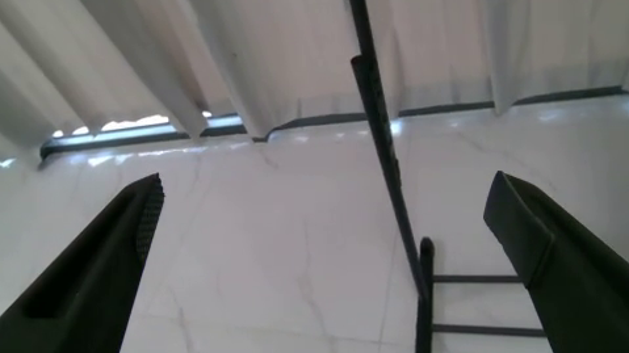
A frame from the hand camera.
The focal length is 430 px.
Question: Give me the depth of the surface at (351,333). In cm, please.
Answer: around 112.4 cm

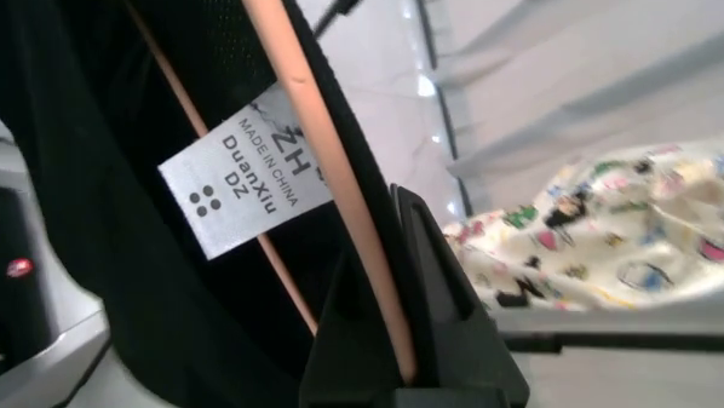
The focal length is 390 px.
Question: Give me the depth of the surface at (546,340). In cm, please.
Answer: around 54.9 cm

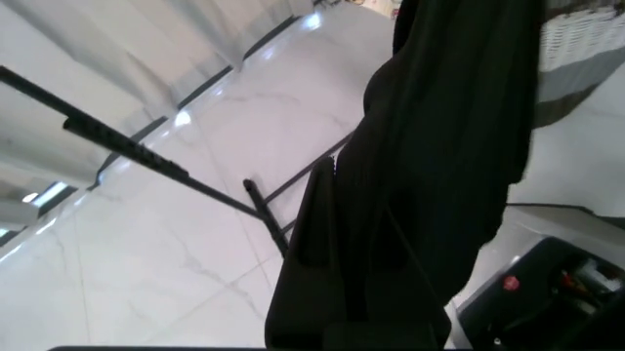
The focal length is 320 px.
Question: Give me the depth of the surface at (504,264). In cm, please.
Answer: around 66.0 cm

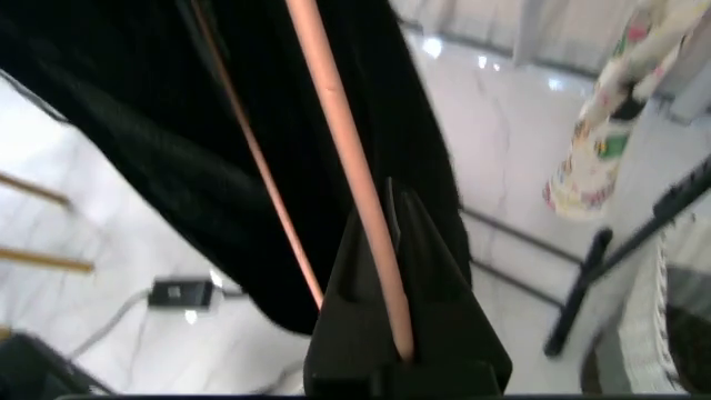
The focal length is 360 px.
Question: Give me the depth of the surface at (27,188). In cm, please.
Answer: around 143.5 cm

